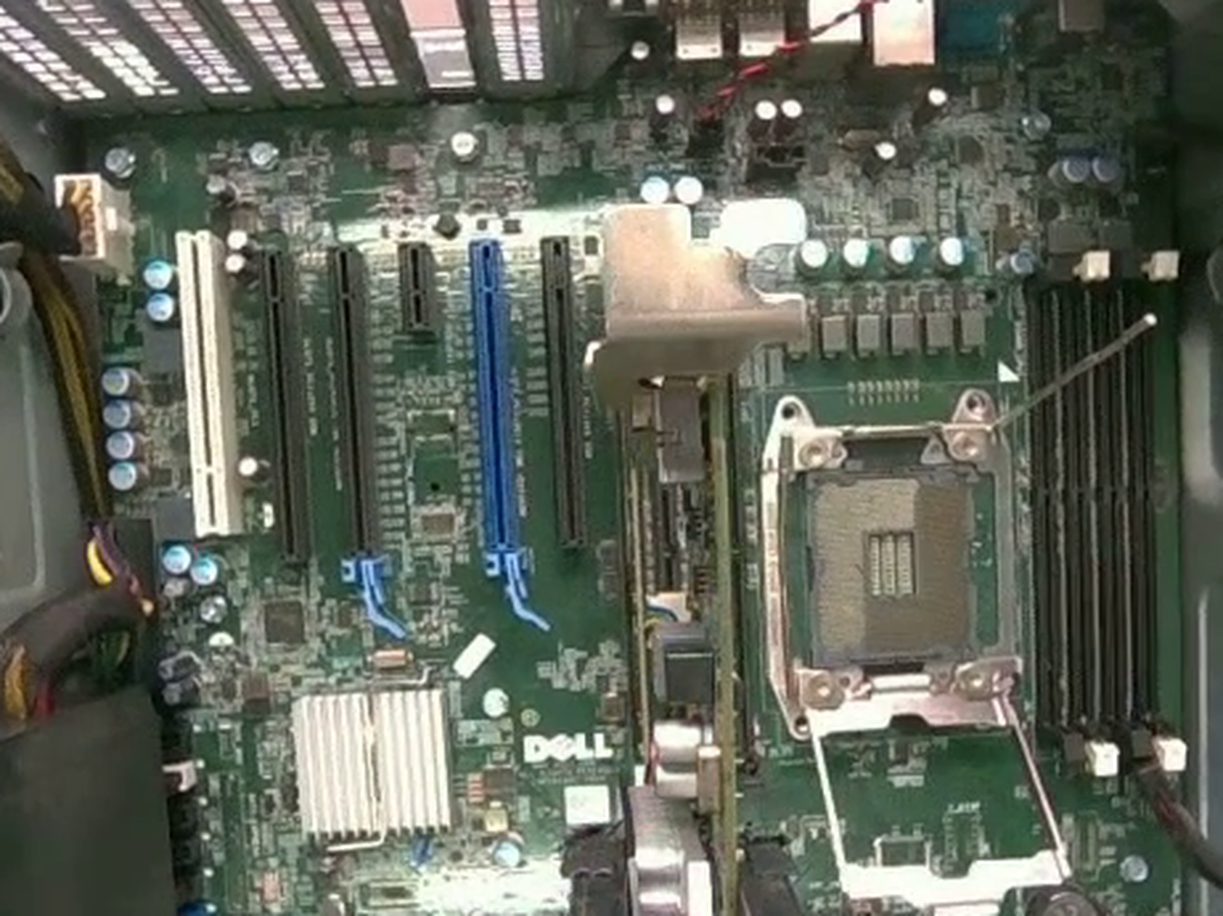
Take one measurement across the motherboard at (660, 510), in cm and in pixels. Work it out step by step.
Real size ≈ 30.6 cm
Opposite edges: (155, 526), (1174, 495)
Apparent size = √((1174 − 155)² + (526 − 495)²) = 1019 px
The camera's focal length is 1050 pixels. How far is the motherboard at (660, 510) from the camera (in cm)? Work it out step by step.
Distance from the camera = focal length × real size ÷ apparent size = 1050 × 30.6 ÷ 1019 = 31.5 cm
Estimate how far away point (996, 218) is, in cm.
31.0
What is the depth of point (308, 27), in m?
0.255
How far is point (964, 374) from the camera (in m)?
0.312
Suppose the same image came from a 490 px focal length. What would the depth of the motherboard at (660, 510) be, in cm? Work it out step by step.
Distance from the camera = focal length × real size ÷ apparent size = 490 × 30.6 ÷ 1019 = 14.7 cm
